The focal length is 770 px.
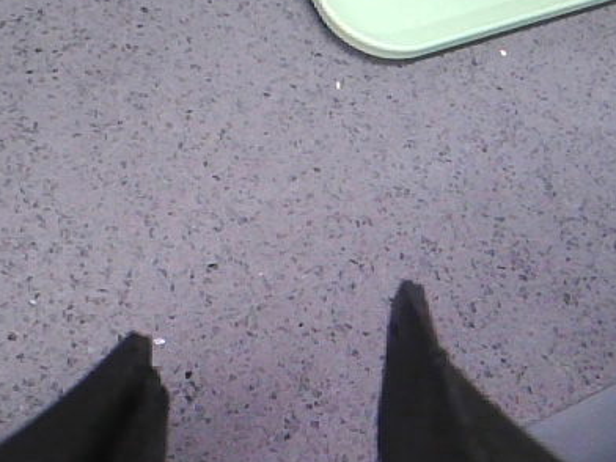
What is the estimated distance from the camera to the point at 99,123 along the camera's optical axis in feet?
0.982

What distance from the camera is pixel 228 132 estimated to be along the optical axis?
12.23 inches

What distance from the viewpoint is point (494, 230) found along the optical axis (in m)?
0.317

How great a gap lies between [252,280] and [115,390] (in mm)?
187

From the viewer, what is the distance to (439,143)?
33.0cm

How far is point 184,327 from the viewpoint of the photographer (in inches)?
10.72

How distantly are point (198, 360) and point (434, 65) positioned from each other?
172 millimetres

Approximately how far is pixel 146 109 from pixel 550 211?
17.2 cm

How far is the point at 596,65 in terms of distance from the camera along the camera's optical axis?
0.370m

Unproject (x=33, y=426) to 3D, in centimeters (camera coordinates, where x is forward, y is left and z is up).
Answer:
(8.9, 3.2, -2.3)

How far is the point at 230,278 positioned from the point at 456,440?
195mm

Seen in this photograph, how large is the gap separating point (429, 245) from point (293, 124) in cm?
7.5

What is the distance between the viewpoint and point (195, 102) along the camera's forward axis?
1.026ft

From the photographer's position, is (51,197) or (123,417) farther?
(51,197)

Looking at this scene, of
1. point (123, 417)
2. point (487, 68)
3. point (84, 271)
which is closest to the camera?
point (123, 417)

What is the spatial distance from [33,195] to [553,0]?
0.854ft

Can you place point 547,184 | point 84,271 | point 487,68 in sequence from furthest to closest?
point 487,68 → point 547,184 → point 84,271

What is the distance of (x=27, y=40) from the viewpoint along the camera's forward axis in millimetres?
308

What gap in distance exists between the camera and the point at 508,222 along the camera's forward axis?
320mm

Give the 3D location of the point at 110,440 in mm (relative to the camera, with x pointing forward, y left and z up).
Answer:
(93, 24, -25)

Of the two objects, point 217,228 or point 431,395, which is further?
point 217,228

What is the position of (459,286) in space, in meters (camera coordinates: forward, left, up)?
(0.302, -0.059, -0.022)

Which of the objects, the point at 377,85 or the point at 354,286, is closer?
the point at 354,286
